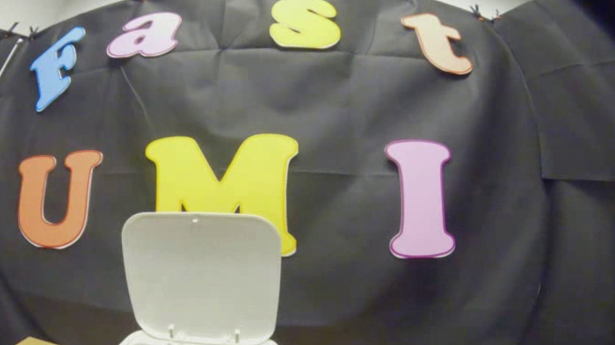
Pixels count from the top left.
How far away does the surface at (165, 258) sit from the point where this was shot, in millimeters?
Approx. 286 millimeters.
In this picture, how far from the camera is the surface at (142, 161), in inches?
Approx. 23.6 inches.
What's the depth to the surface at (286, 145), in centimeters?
Approx. 64.2 centimeters.
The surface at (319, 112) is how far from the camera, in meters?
Approx. 0.679 meters.
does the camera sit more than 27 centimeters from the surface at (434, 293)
Yes.
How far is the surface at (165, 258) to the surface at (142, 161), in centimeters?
Approx. 40.8 centimeters.
